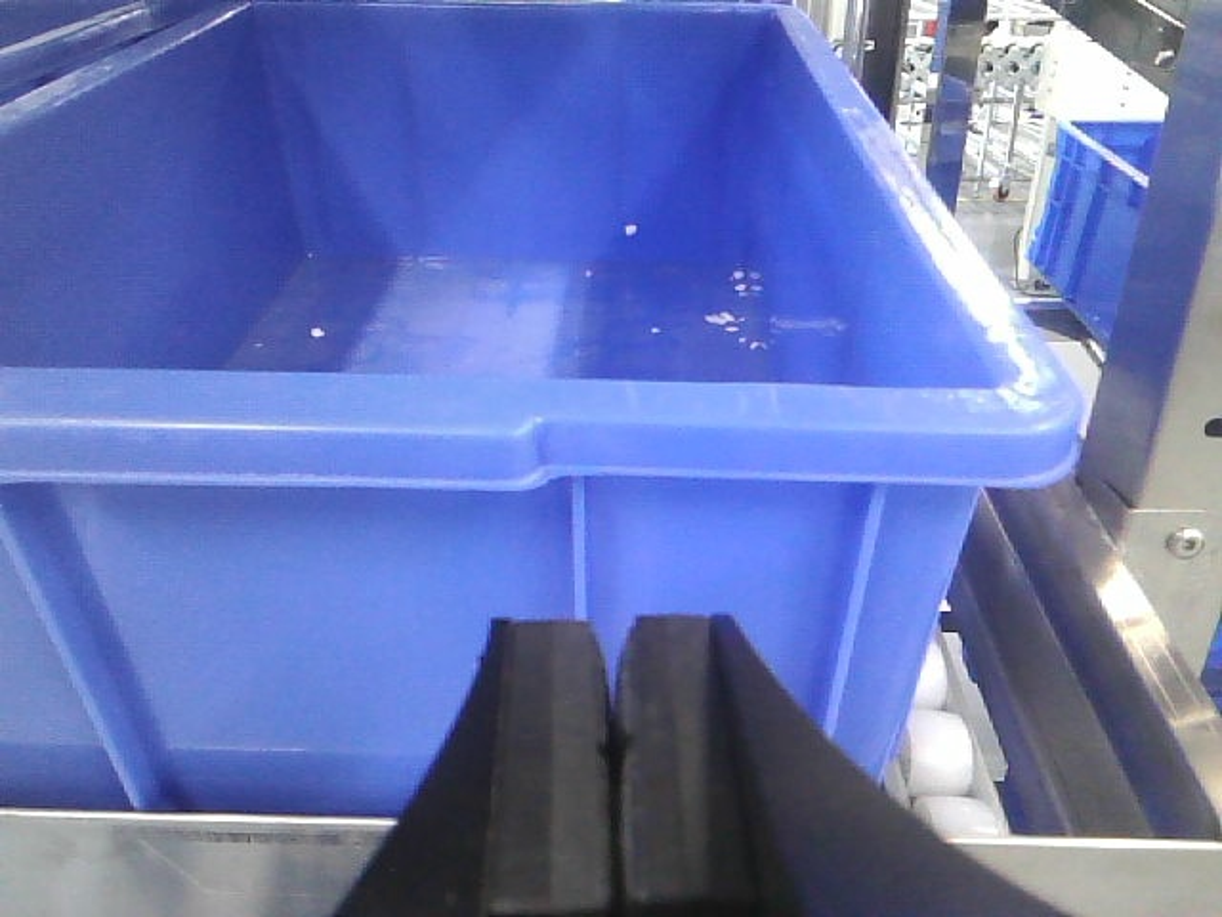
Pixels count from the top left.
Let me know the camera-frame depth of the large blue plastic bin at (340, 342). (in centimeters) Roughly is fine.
57cm
